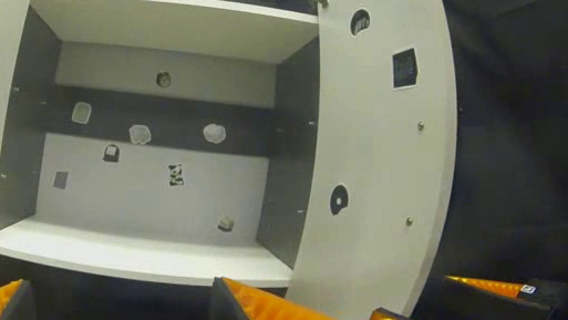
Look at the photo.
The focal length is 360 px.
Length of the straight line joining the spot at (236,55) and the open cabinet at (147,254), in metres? Roughly 0.470 m in a straight line.
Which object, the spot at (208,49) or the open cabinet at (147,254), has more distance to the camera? I think the spot at (208,49).
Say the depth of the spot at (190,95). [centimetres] I'd say 69.2 cm.
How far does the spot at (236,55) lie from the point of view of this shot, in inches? Looks like 27.7 in.
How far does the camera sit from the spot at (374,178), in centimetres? About 36.8 cm.
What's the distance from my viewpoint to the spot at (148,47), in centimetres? It's about 64.8 cm away.
